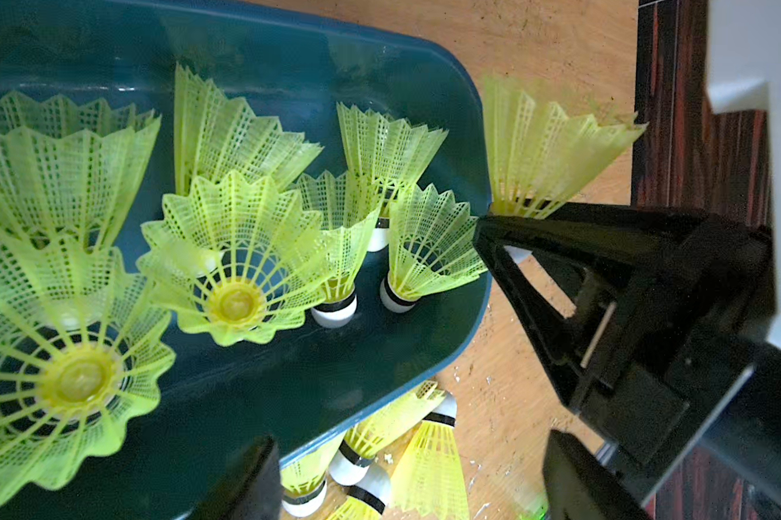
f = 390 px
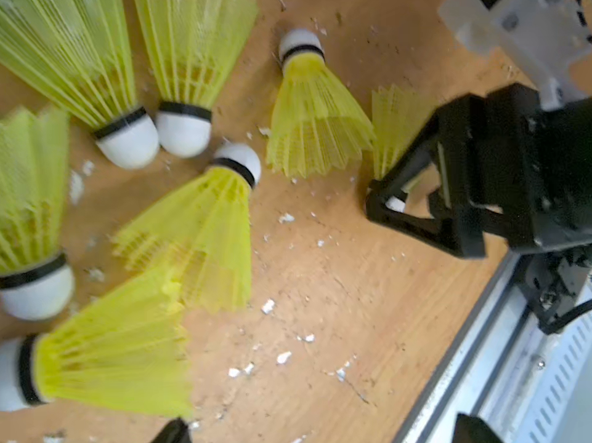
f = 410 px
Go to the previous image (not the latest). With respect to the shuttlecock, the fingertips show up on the right side of the frame.
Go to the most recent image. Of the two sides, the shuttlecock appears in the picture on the left.
